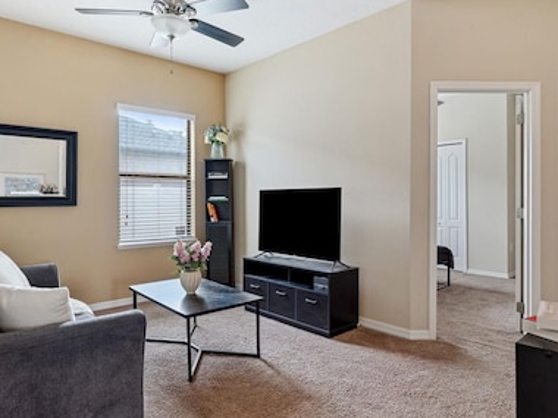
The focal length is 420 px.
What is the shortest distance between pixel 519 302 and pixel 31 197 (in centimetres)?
455

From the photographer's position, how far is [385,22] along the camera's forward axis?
3.54 metres

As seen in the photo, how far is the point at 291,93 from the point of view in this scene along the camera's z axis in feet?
14.9

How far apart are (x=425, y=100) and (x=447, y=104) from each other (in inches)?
147

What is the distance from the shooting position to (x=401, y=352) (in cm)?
319

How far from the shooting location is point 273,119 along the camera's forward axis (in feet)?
15.7

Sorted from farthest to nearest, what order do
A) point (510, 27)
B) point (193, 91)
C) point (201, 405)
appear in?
1. point (193, 91)
2. point (510, 27)
3. point (201, 405)

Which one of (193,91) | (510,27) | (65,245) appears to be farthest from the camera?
(193,91)

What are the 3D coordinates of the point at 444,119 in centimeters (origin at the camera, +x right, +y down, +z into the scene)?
(276, -149, 671)

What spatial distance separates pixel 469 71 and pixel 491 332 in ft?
7.43

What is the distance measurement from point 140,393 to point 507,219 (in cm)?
560

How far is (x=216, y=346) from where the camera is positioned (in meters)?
3.38

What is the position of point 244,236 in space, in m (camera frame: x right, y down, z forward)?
(-0.41, 0.34, 5.26)

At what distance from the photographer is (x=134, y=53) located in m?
4.70

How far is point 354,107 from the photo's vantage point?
12.6 ft

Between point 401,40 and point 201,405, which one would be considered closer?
point 201,405

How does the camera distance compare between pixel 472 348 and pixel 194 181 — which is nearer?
pixel 472 348

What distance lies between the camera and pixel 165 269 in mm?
4993

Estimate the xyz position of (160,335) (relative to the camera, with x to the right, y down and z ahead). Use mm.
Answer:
(-992, 1070, 3683)

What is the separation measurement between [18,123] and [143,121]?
124cm

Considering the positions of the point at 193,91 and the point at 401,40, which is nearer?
the point at 401,40

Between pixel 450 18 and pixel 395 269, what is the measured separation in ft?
7.06

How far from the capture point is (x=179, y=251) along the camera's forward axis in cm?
325
